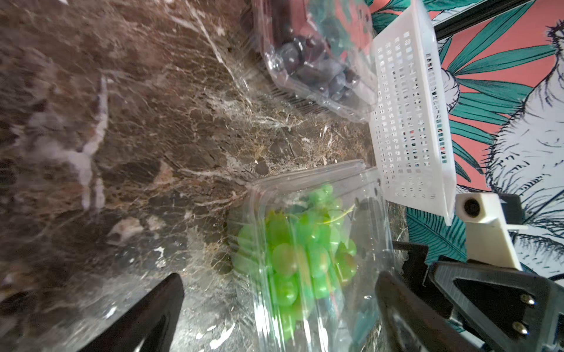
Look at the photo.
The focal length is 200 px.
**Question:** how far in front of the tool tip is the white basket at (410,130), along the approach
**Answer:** Around 253 millimeters.

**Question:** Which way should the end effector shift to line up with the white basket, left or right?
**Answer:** Right.

